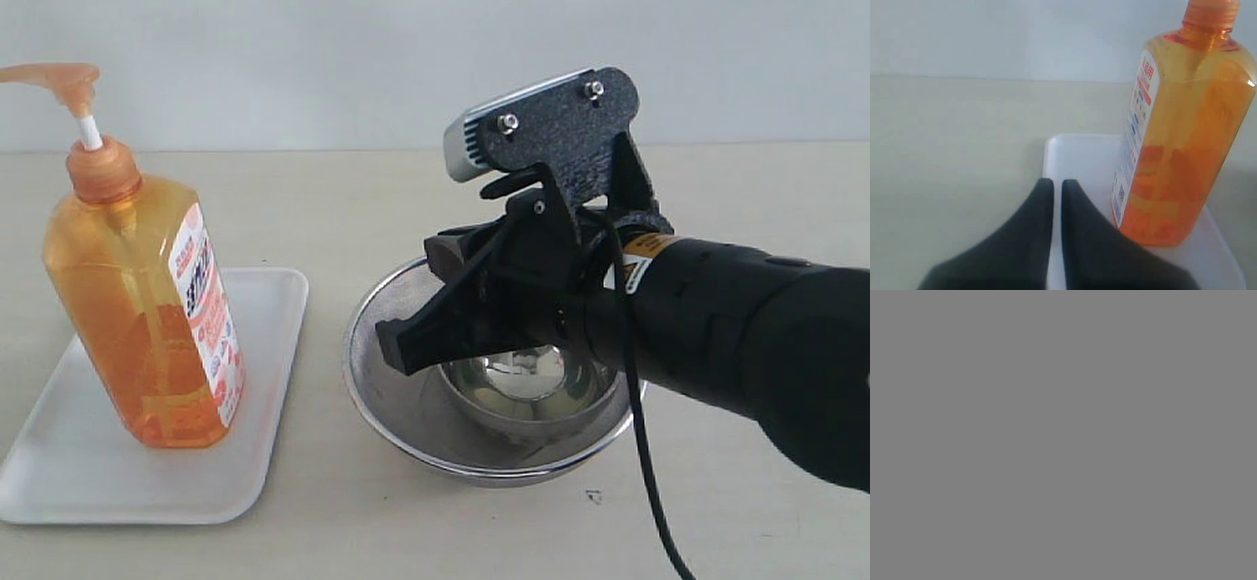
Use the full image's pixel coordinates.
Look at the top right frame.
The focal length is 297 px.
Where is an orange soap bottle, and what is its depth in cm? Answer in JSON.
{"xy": [1178, 152], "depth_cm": 25.9}
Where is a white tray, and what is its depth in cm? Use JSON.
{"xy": [1076, 157], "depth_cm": 46.3}
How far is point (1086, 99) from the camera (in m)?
0.640
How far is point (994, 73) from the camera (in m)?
0.696
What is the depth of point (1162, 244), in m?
0.328
